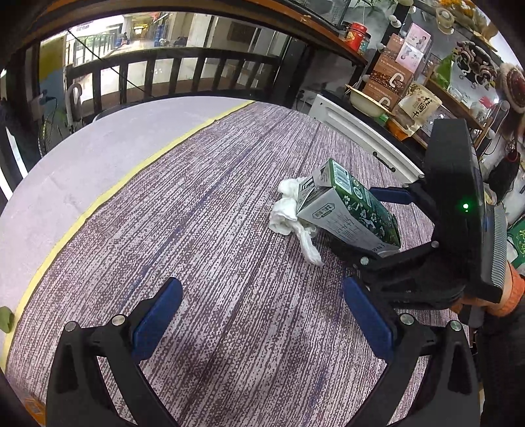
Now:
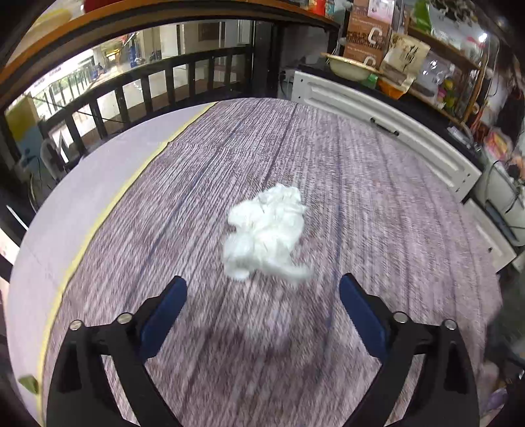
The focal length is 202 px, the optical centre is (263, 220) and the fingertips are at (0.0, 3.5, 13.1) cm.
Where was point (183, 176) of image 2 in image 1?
[231, 150]
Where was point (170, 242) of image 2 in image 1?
[222, 195]
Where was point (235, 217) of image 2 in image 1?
[284, 187]
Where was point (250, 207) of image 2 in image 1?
[294, 183]
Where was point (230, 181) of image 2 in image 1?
[272, 164]
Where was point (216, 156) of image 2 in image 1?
[259, 143]
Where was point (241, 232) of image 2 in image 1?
[289, 198]
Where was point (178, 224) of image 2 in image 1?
[229, 183]
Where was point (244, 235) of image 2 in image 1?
[292, 200]
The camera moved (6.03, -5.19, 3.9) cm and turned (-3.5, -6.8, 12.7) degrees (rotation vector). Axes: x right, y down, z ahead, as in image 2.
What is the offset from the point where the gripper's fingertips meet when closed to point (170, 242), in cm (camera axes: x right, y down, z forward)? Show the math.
Match in image 1: (222, 195)
Lens distortion: too large to triangulate
Estimated depth: about 17.0 cm
Right of the camera: about -8.4 cm
Down from the camera: about 2.0 cm
From the fingertips = (right, down, depth) - fingertips = (-8.4, 2.0, 17.0) - (0.0, 3.5, 13.1) = (-8.4, -1.5, 3.9) cm
Would the fingertips close on that exact spot? no
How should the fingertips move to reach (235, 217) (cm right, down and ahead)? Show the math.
Match in image 1: (284, 187)
Lens distortion: small
Corrected for the turn = (284, 187) rotated by (3.5, 6.8, -12.7) degrees = (299, 167)
Parallax in x = 299 - 235 = 64 px
Pixels from centre = 299 - 263 = 36 px
Depth = (focal length * move right - pixels from centre * move ahead) / parallax = (202 * 6.03 - 36 * 3.9) / 64 = (1218.06 - 140.4) / 64 = 1077.66 / 64 = 16.8 cm
Right of the camera = (x - centre x) * depth / focal length = (235 - 263) * 16.8 / 202 = -2.3 cm
Down from the camera = (y - centre y) * depth / focal length = (217 - 220) * 16.8 / 202 = -0.2 cm
From the fingertips = (right, down, depth) - fingertips = (-2.3, -0.2, 16.8) - (0.0, 3.5, 13.1) = (-2.3, -3.7, 3.7) cm
Would the fingertips close on that exact spot? no
